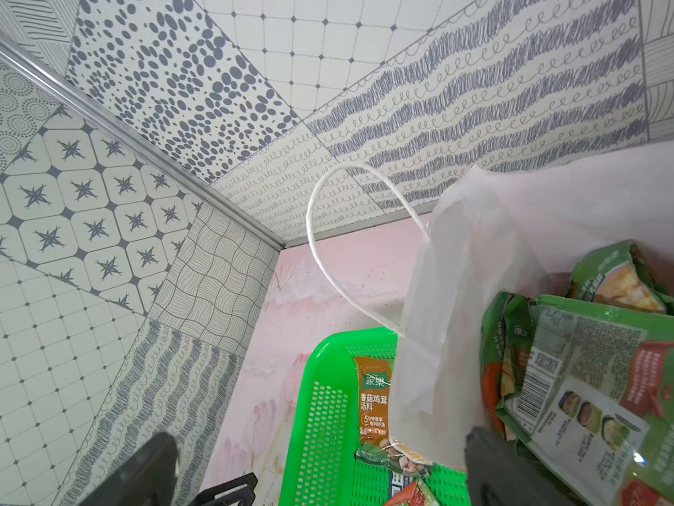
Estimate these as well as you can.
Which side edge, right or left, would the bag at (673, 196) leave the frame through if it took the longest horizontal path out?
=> left
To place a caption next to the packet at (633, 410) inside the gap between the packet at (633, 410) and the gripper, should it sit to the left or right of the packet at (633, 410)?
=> left
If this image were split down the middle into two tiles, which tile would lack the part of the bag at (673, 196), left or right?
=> left
